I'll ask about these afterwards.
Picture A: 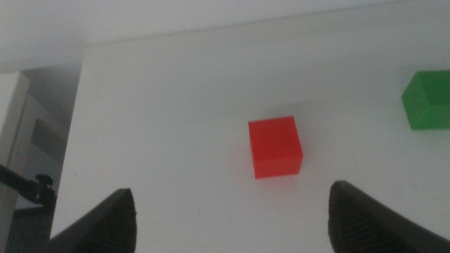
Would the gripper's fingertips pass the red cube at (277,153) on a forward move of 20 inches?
yes
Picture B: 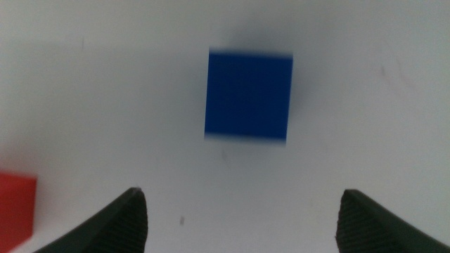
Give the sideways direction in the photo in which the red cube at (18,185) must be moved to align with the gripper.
right
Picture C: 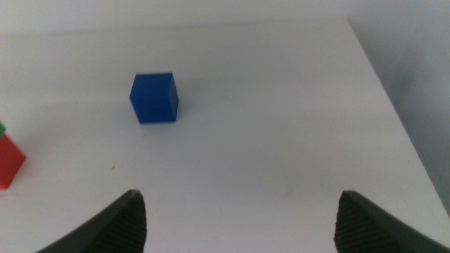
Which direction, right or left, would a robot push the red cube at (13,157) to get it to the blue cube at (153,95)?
right
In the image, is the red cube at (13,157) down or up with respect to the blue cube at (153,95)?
down
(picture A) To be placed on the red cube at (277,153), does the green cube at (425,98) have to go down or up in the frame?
down
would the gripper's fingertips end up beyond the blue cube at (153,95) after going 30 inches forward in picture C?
yes
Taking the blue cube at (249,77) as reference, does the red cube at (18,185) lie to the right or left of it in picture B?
left
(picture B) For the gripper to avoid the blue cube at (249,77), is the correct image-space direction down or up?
down
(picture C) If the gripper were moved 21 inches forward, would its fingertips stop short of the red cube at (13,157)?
no
